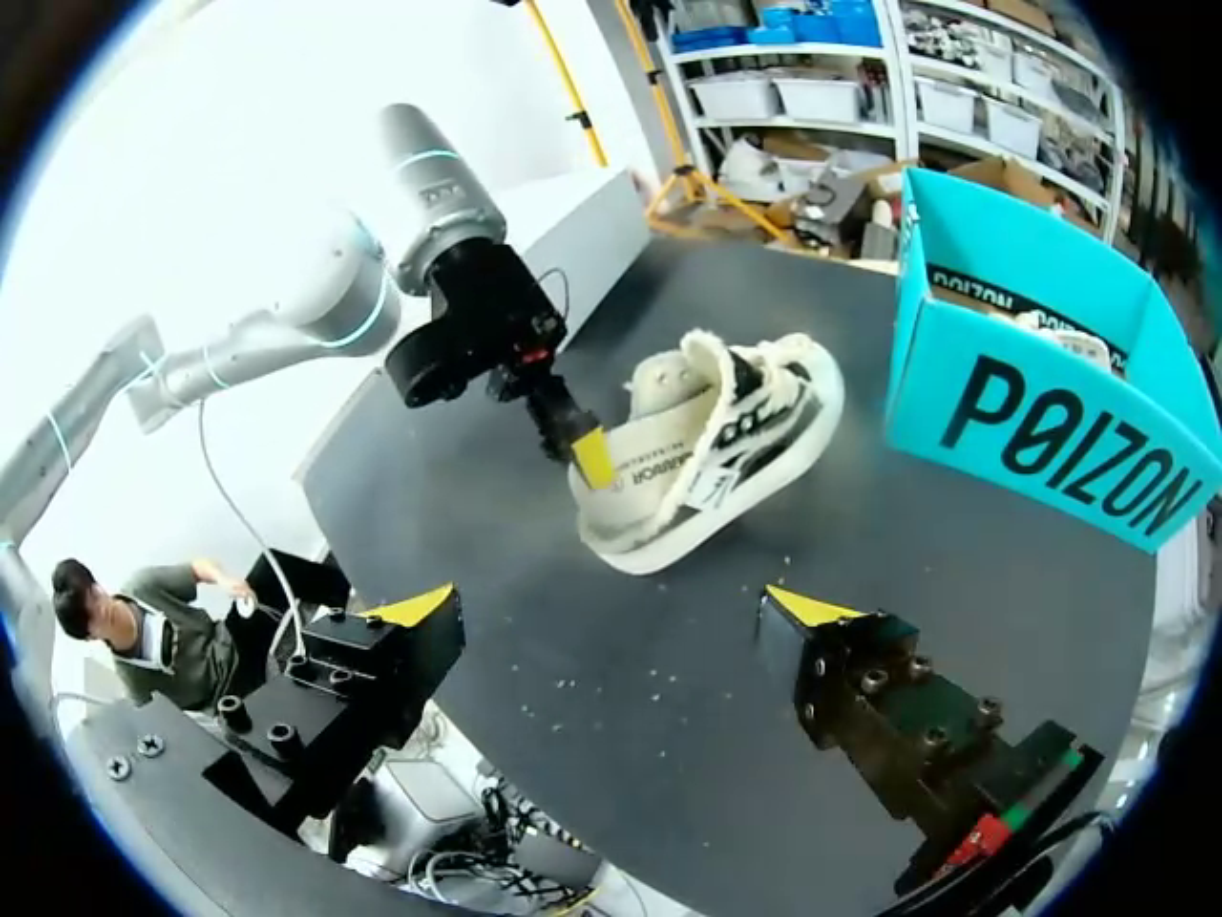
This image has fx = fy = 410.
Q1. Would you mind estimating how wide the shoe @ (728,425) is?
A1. Approximately 13.5 cm.

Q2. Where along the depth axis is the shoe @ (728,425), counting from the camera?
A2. Approximately 24.4 cm.

